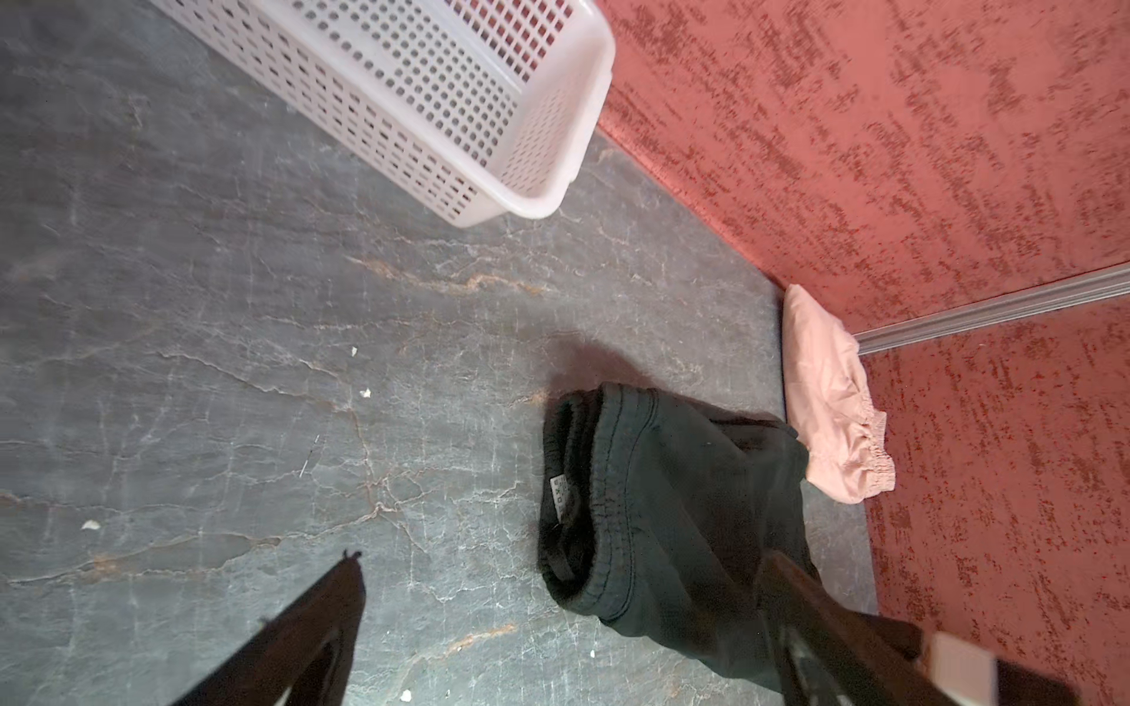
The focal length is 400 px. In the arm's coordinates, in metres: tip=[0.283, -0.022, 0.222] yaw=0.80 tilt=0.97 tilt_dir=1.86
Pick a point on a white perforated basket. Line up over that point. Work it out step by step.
White perforated basket: pixel (461, 92)
Going straight down, the gripper lands at: (362, 531)
Offset right in the picture ≈ 0.031 m
Offset up in the picture ≈ 0.370 m
Picture right, in the arm's axes = (cos(yaw), sin(yaw)) = (cos(0.80), sin(0.80)) = (0.697, 0.717)
Picture up, in the arm's axes = (-sin(yaw), cos(yaw)) = (-0.717, 0.697)
Move = offset right × picture right + offset up × picture up = 0.031 × (0.697, 0.717) + 0.370 × (-0.717, 0.697) = (-0.244, 0.280) m
Goal = tip + move = (0.283, -0.022) + (-0.244, 0.280) = (0.039, 0.258) m
Distance to move = √((-0.244)² + 0.280²) = 0.371 m
Lined up before the move (within 0.02 m)? 0.371 ≥ 0.02, so no
